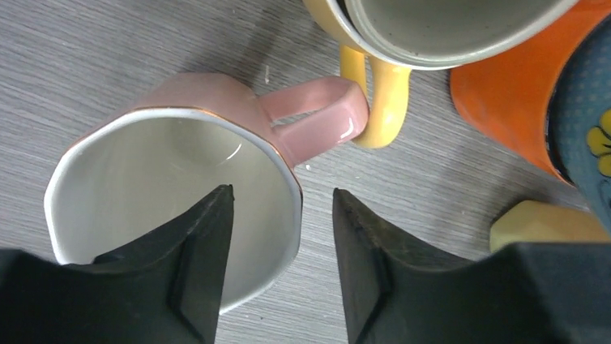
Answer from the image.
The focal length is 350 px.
Q: Starting from the middle of the photo, should the arm slide right or left to avoid the pink mug at pixel (198, 139)?
A: right
Q: Nudging the pink mug at pixel (198, 139) sideways with fingers on its right side in the camera's view: away from the gripper or toward the gripper?
A: away from the gripper
